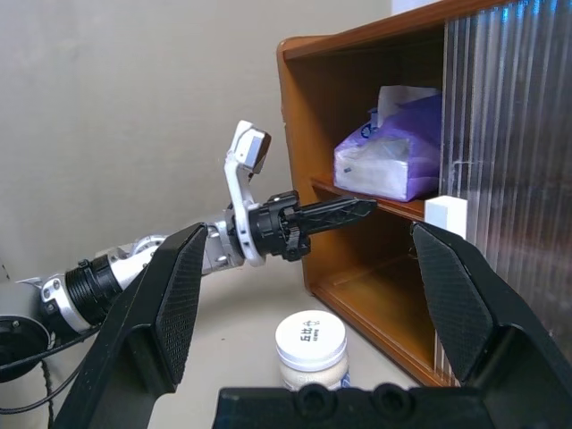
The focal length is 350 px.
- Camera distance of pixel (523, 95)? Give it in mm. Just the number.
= 179
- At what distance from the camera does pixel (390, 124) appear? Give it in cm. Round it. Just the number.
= 32
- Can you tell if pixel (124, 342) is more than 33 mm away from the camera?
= yes
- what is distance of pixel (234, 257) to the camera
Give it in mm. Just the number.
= 337
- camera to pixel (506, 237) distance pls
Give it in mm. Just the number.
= 206
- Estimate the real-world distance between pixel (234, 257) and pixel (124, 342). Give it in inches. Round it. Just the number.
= 11
